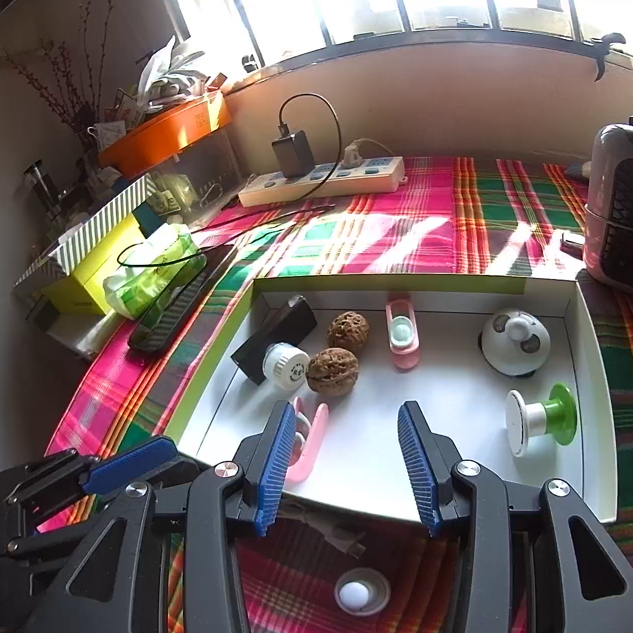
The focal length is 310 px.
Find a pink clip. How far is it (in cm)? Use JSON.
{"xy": [403, 335], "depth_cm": 18.2}
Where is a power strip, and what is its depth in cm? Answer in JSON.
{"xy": [375, 175], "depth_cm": 35.5}
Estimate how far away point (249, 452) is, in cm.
8.7
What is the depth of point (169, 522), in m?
0.061
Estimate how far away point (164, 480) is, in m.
0.111
